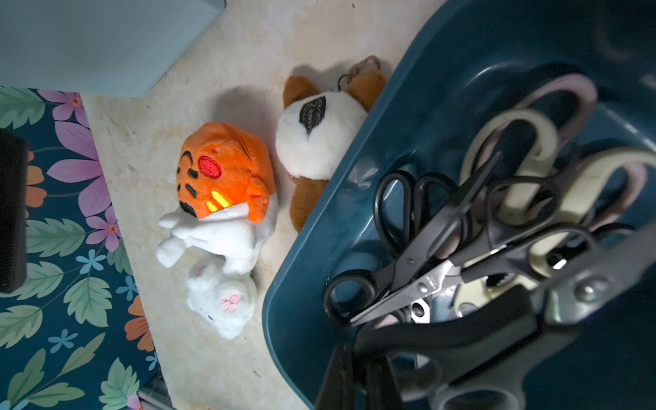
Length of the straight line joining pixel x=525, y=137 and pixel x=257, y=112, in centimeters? 18.5 centimeters.
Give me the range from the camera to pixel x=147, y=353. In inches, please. 19.0 inches.
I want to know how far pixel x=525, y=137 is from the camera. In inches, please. 4.8 inches.
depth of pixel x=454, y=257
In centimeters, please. 13.2 centimeters.
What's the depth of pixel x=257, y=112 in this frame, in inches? 8.7 inches.
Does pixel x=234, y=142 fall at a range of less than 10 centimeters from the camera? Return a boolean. False
